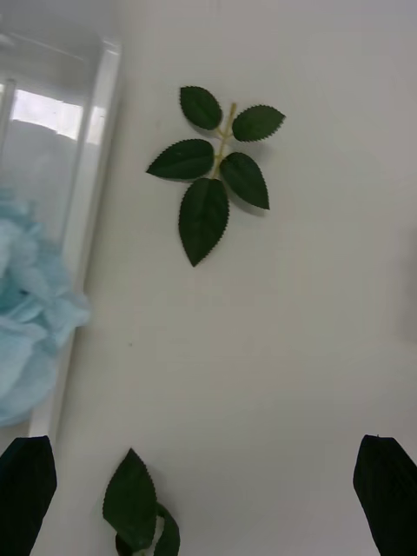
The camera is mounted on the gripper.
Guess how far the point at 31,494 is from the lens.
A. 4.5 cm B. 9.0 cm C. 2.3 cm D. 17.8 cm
B
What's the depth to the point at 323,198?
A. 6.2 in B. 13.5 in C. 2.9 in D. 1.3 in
B
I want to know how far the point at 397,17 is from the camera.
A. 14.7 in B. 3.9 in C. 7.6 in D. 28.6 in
A
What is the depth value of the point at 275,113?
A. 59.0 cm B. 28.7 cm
B
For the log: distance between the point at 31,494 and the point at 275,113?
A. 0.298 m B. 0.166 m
A
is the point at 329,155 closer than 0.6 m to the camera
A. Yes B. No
A
